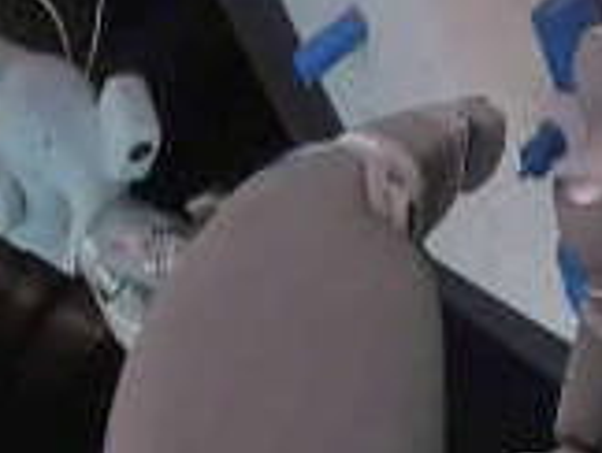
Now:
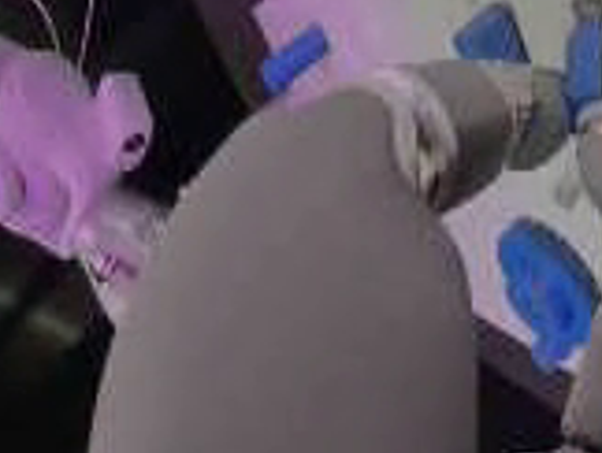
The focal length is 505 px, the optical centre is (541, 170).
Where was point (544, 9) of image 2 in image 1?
out of view
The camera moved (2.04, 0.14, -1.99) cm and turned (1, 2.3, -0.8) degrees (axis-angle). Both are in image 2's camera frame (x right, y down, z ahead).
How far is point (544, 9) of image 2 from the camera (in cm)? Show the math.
Same point in image 1: out of view, so can't triangulate
Estimated depth ≈ 14.6 cm
